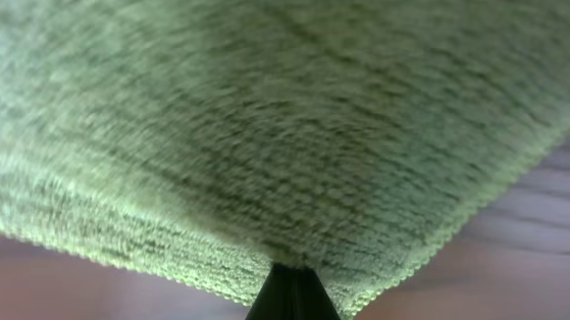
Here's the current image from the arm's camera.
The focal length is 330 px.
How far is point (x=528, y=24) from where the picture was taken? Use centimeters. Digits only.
6.2
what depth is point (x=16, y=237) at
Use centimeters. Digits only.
8.3
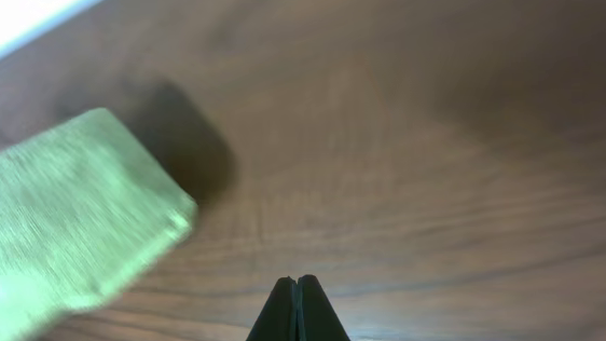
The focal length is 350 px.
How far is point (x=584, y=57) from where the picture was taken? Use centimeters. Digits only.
17.7
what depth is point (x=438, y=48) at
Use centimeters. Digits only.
20.5
